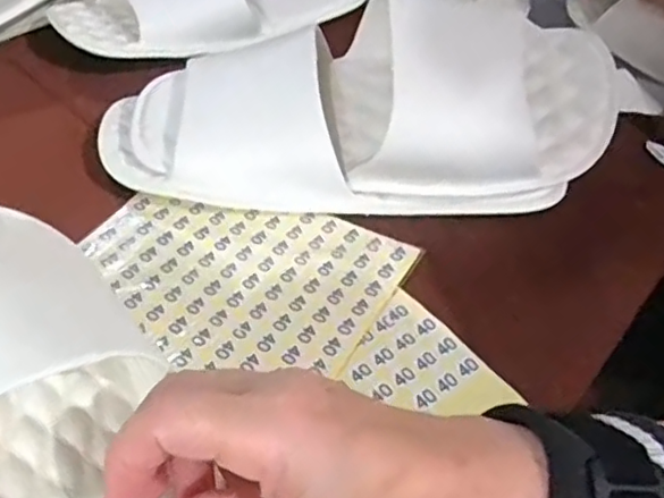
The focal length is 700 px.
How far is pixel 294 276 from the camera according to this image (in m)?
0.36

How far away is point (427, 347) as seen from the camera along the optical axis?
332mm

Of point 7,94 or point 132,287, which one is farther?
point 7,94

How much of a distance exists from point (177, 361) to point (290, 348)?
5.3 centimetres

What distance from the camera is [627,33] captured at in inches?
28.34

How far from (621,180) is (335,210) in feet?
0.59

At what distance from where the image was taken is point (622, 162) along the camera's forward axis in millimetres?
443

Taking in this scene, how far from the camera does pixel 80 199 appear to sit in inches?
15.67

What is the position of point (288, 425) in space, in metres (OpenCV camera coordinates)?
(-0.014, 0.055, 0.216)

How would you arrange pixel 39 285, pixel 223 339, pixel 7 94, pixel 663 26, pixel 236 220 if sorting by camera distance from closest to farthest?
pixel 39 285 < pixel 223 339 < pixel 236 220 < pixel 7 94 < pixel 663 26

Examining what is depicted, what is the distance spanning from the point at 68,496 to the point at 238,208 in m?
0.19

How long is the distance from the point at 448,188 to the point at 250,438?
0.22 m

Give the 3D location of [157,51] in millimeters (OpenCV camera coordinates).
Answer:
(-118, -133, 467)

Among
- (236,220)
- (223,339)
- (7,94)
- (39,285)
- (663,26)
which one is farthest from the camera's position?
(663,26)

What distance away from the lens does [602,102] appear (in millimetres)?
403

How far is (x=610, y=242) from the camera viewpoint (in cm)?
40.2

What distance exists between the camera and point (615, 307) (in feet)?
1.24

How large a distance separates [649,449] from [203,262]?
222 millimetres

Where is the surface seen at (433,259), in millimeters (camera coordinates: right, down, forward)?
(54, 6, 376)

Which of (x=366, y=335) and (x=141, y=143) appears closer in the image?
(x=366, y=335)

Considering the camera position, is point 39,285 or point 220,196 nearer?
point 39,285

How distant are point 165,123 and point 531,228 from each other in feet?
0.71

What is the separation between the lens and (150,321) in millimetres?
337
